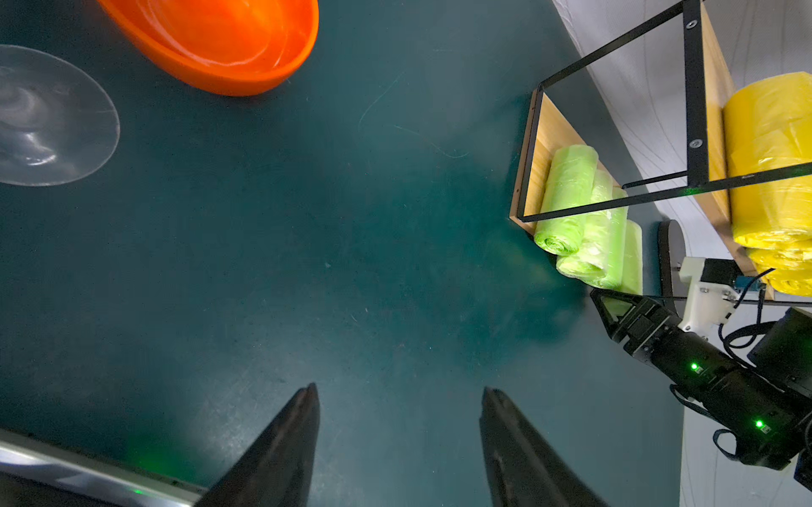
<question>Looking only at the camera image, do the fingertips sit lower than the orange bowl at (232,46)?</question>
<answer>Yes.</answer>
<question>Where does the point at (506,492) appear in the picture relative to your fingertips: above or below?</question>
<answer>Below.</answer>
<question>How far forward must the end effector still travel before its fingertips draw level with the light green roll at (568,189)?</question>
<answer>~275 mm.</answer>
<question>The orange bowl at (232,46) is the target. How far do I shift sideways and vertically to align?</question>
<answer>113 mm to the left and 113 mm up.</answer>
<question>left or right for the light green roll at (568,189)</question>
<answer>Right.</answer>
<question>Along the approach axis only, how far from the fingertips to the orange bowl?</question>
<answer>~163 mm.</answer>
